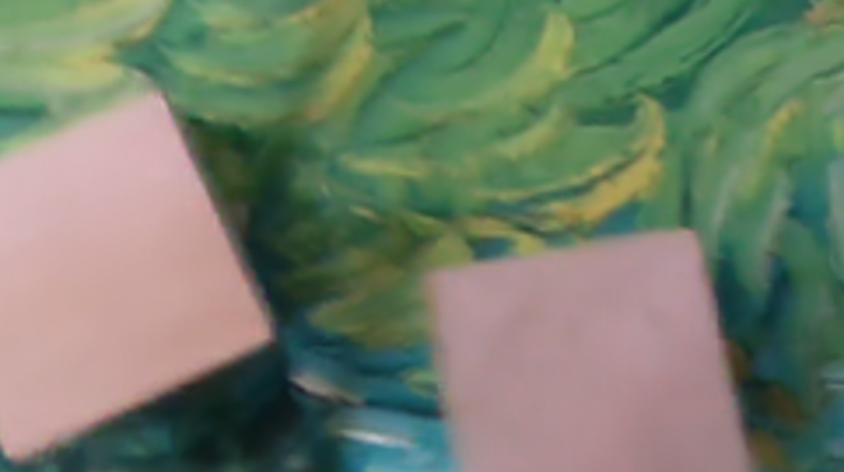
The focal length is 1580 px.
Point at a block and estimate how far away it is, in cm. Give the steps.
Pixel: (579, 337)
Endpoints: (445, 413), (727, 361)
Size in the image = √((727 − 445)² + (413 − 361)²) = 287 px
True size ≈ 6.1 cm
Distance = focal length × true size ÷ size in the image = 1580 × 6.1 ÷ 287 = 33.6 cm
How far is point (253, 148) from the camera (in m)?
0.391
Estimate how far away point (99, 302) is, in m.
0.329
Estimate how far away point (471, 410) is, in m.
0.330
